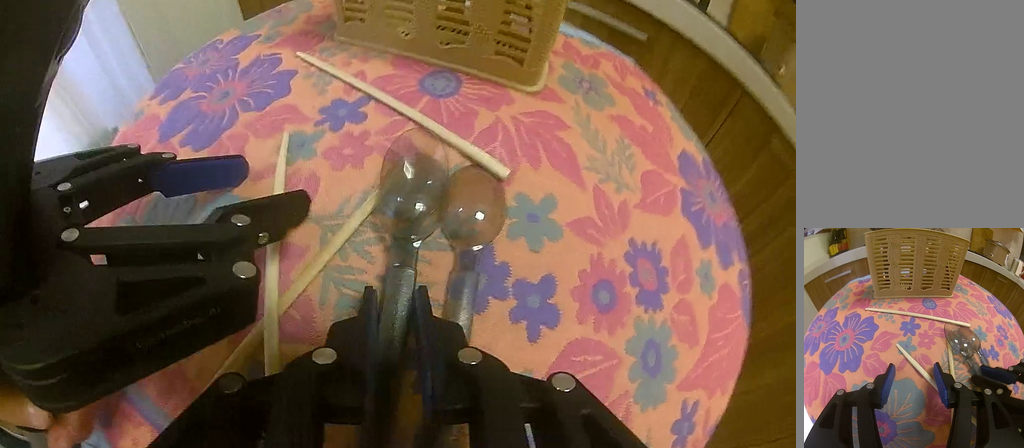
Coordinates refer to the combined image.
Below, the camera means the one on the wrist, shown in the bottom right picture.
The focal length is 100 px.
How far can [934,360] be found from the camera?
13.7 centimetres

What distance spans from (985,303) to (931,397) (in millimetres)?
276

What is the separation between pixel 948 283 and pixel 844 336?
22.8 cm

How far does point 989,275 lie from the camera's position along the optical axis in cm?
43.6

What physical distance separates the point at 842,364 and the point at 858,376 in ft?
0.11

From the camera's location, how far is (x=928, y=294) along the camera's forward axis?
211mm

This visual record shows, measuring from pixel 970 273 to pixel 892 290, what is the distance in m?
0.51

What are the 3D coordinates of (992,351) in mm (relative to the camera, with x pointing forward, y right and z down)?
(149, 144, 24)

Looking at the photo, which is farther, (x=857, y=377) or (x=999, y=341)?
(x=999, y=341)

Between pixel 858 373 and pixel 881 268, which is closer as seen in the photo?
pixel 858 373

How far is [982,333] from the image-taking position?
17.0 centimetres

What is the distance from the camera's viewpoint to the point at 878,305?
193 millimetres

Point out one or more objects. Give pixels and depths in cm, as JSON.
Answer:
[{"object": "basket", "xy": [914, 263], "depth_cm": 14.8}, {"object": "chopsticks", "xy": [917, 315], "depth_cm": 17.7}]

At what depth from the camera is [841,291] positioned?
22.8 centimetres

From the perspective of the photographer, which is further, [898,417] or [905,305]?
[905,305]

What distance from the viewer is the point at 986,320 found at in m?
0.19

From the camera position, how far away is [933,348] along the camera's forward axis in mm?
147

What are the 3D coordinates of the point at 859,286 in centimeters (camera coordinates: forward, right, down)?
(23.8, -15.1, -14.5)
